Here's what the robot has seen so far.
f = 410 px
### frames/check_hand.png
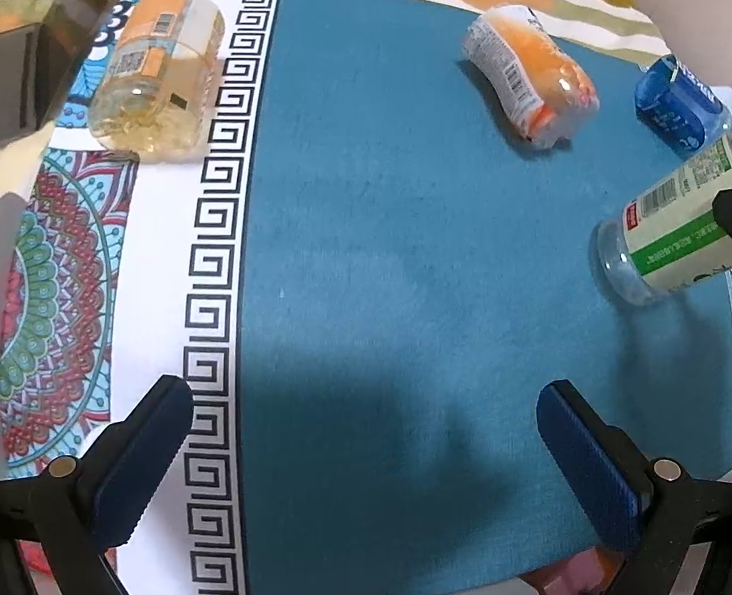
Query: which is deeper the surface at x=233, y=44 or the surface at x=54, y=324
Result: The surface at x=233, y=44
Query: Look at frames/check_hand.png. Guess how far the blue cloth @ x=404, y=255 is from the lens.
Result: 8.2 in
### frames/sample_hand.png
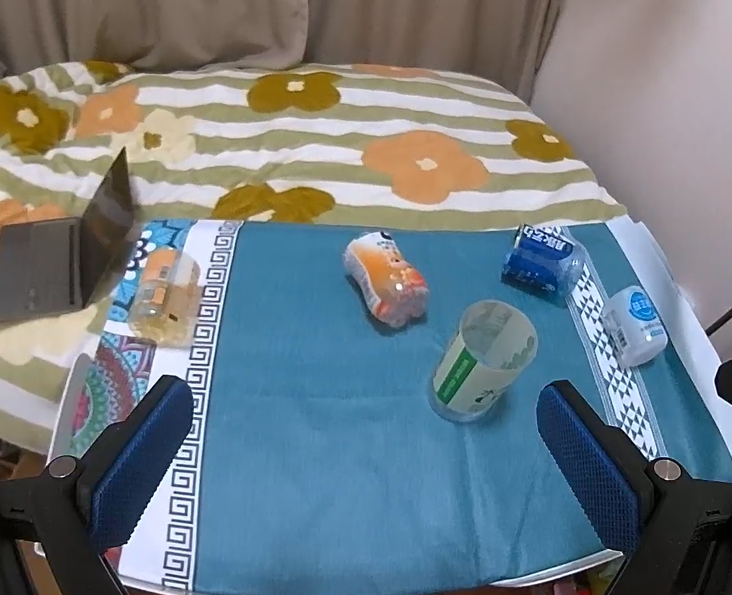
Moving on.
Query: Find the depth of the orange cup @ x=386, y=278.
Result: 15.0 in
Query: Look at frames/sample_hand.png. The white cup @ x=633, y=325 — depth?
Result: 14.9 in
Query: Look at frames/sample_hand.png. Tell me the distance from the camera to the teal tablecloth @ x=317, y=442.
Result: 13.2 in
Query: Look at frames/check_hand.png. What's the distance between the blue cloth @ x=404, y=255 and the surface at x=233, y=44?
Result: 6.9 in
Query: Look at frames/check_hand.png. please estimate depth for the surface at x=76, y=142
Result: 7.2 in
